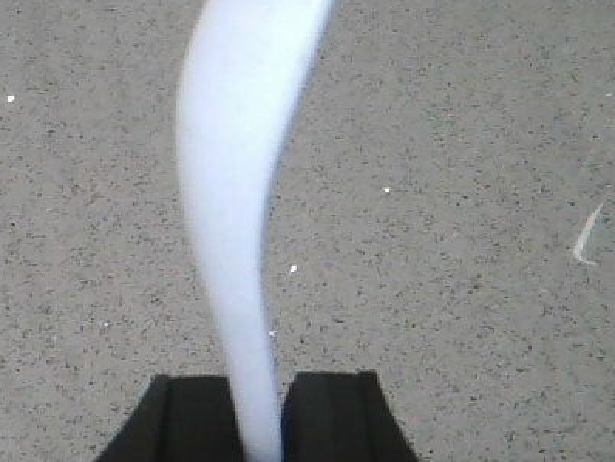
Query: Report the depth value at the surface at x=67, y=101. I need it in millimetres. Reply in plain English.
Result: The z-distance from the camera to the surface at x=67, y=101 is 534 mm.
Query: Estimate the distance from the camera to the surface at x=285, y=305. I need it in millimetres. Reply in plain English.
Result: In camera coordinates, the surface at x=285, y=305 has a depth of 444 mm.
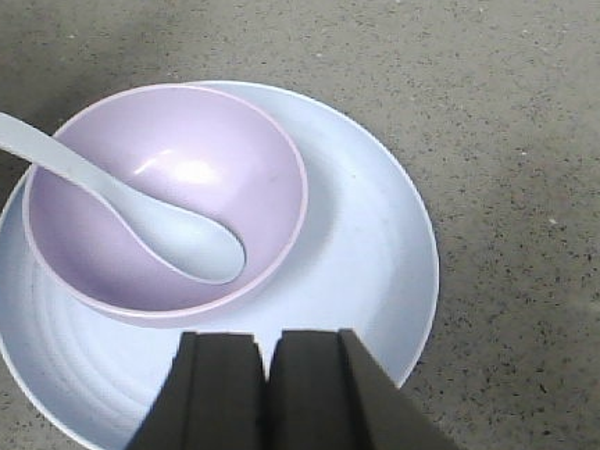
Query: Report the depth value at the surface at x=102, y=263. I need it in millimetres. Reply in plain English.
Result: The z-distance from the camera to the surface at x=102, y=263 is 344 mm.
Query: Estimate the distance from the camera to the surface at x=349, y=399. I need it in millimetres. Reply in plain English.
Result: In camera coordinates, the surface at x=349, y=399 has a depth of 97 mm.
